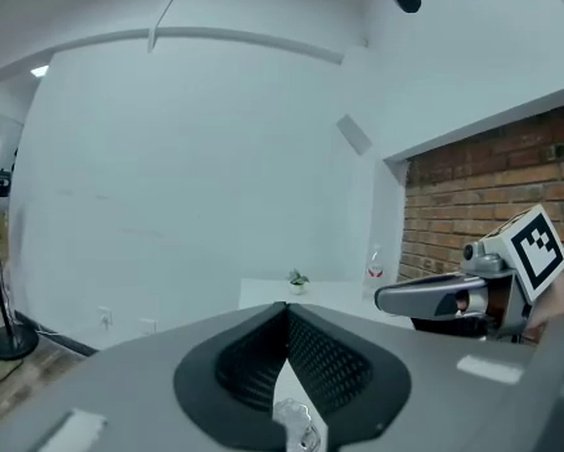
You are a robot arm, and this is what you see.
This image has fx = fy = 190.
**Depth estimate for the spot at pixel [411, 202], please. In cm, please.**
87.6

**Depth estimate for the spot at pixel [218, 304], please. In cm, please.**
94.8

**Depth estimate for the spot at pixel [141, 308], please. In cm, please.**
87.3

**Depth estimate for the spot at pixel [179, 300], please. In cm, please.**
91.1

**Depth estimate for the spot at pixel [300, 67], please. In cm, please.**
95.5

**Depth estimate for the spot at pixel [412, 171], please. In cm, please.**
86.9

